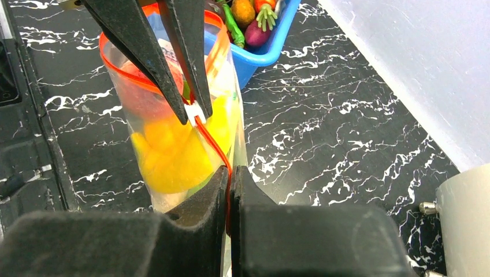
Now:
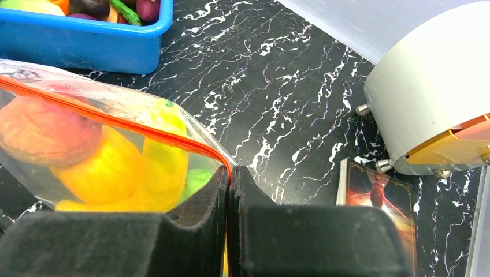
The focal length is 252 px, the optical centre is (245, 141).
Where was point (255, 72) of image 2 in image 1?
[329, 127]
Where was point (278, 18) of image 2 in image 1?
[368, 82]
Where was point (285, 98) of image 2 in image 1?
[350, 163]
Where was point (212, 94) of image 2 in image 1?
[282, 133]
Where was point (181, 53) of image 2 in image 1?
[267, 84]
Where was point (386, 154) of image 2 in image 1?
[442, 268]
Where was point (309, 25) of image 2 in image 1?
[396, 99]
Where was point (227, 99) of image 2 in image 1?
[295, 144]
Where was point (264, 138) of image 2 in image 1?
[317, 196]
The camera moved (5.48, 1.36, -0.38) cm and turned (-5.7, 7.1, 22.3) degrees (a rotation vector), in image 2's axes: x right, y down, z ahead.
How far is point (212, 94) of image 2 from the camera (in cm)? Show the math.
Same point in image 1: (282, 133)
Lens distortion: small
Without the rotation = (282, 133) rotated by (5.7, -7.1, -22.3) degrees = (241, 101)
Disparity in x = 241 - 212 = 29 px
Pixels from centre = 241 - 245 = -4 px
Depth = (focal length * move right - pixels from centre * move ahead) / disparity = (252 * 5.48 - (-4) * (-0.38)) / 29 = (1380.96 - 1.52) / 29 = 1379.44 / 29 = 47.6 cm
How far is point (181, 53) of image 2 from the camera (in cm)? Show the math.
Same point in image 1: (267, 84)
Lens distortion: small
Without the rotation = (267, 84) rotated by (5.7, -7.1, -22.3) degrees = (208, 59)
Disparity in x = 208 - 181 = 27 px
Pixels from centre = 208 - 245 = -37 px
Depth = (focal length * move right - pixels from centre * move ahead) / disparity = (252 * 5.48 - (-37) * (-0.38)) / 27 = (1380.96 - 14.06) / 27 = 1366.9 / 27 = 50.6 cm
